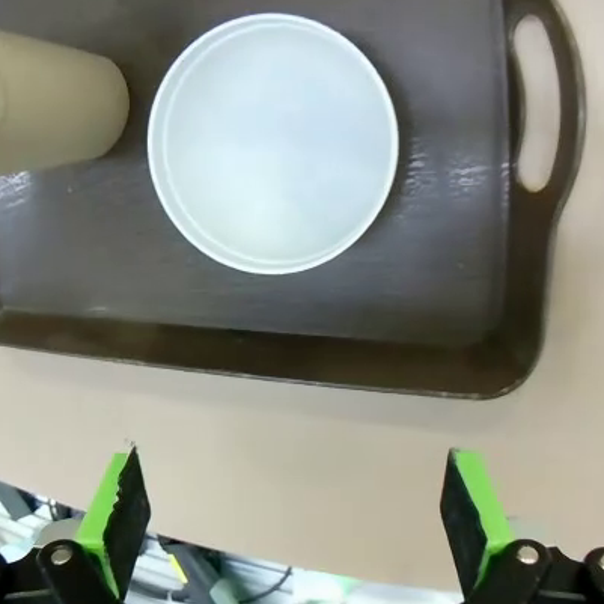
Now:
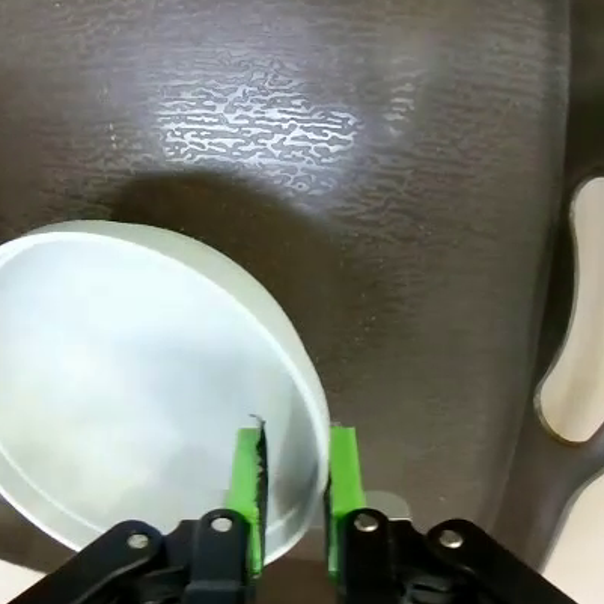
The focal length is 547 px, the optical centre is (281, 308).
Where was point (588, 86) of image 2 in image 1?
out of view
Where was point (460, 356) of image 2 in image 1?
[458, 139]
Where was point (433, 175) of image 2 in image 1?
[427, 25]
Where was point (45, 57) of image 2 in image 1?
out of view
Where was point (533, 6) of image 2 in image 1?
out of view
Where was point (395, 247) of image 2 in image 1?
[409, 68]
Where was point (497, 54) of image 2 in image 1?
out of view
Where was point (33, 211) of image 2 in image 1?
hidden
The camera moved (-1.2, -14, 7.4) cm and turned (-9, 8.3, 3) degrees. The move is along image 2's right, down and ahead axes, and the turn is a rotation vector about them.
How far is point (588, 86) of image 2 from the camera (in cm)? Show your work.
In image 1: out of view, so can't triangulate
Estimated depth ≈ 12.1 cm
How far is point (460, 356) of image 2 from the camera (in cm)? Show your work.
In image 1: (458, 139)
Lens distortion: too large to triangulate
Estimated depth ≈ 16.8 cm
